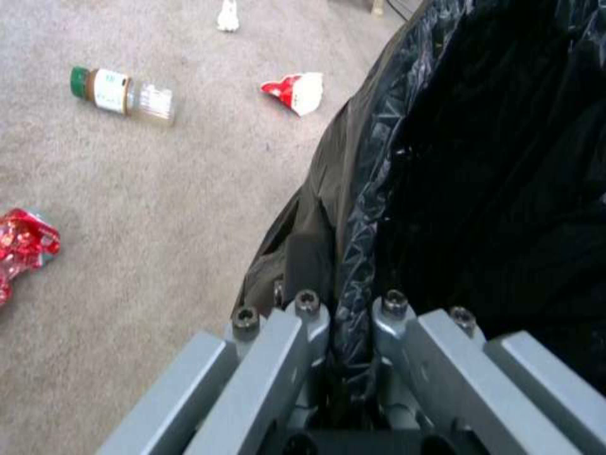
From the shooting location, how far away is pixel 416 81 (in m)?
0.099

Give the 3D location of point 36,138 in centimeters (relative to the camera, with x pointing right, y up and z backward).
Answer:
(-42.4, 10.7, -49.1)

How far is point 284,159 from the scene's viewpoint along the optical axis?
67.2cm

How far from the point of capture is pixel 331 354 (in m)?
0.100

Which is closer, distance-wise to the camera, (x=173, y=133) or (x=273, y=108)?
(x=173, y=133)

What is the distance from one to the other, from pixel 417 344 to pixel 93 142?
0.600m

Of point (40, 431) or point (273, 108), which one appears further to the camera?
point (273, 108)

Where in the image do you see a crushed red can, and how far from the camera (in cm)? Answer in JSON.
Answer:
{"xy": [21, 244], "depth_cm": 37.8}

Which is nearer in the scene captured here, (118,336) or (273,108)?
(118,336)

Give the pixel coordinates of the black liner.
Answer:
[474,157]

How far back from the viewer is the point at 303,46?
3.184 ft

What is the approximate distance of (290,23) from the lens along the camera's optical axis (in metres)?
1.020

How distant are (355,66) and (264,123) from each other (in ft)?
1.534

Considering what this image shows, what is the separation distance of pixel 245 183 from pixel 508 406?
1.853 feet

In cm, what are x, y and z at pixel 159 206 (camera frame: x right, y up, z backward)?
(-23.5, 2.6, -50.9)

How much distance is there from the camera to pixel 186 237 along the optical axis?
497mm

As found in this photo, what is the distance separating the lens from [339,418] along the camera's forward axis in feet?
0.326

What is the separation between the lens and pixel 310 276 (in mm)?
107

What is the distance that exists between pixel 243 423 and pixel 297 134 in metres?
0.696
